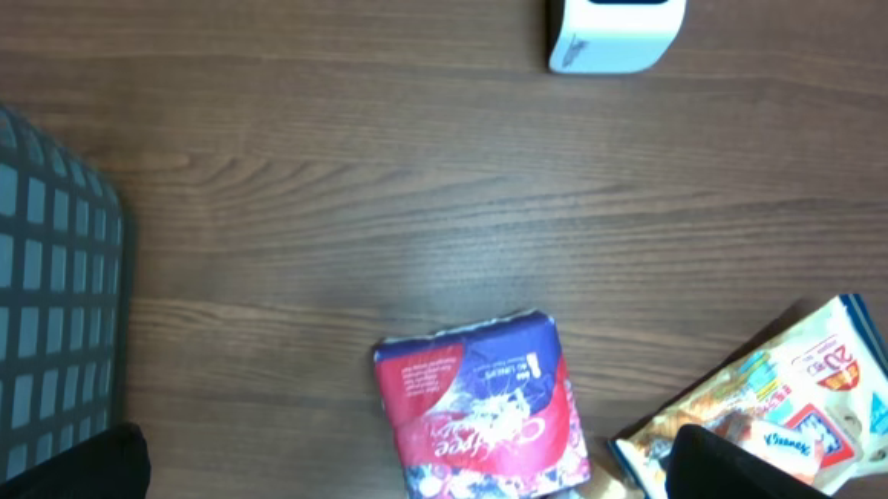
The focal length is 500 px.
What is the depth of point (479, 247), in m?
0.41
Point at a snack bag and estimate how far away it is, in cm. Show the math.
Position in the image: (475, 384)
Endpoints: (395, 434), (572, 392)
Span in the image = √((572 - 395)² + (434 - 392)²) = 182 px
Real span ≈ 13.0 cm
Distance = focal length · real span / span in the image = 500 · 13.0 / 182 = 35.7 cm
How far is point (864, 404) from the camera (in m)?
0.35
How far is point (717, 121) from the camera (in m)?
0.42
